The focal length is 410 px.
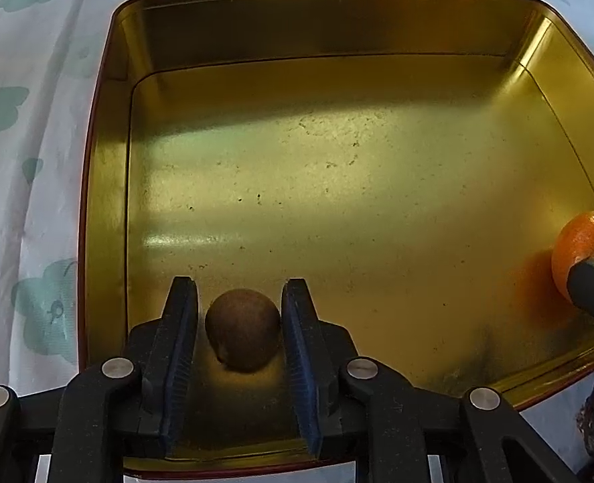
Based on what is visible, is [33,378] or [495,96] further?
[495,96]

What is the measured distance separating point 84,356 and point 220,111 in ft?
0.423

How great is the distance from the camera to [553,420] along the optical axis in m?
0.139

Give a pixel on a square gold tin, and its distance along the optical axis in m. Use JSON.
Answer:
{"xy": [101, 131], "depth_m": 0.122}

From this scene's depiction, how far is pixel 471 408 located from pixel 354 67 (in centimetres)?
17.6

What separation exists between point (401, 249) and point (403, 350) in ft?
0.133

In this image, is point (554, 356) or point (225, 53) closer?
point (554, 356)

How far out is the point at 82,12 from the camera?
207 millimetres

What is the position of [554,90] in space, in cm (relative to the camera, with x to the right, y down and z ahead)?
(15.7, -8.1, 19.8)

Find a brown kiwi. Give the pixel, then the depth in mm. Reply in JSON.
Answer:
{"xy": [243, 332], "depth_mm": 133}

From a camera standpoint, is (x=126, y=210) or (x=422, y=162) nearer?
(x=126, y=210)

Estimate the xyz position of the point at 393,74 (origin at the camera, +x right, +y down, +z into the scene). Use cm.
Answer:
(5.3, -8.6, 20.1)

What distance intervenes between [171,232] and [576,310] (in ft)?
0.606

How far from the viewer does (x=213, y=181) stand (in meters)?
0.167

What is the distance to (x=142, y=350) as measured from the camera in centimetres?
8.9

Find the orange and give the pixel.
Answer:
[590, 242]

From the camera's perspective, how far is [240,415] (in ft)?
0.435

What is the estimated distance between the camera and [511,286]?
0.529 feet

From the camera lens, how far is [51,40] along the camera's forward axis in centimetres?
19.5

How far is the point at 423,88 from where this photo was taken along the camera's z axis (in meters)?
0.200
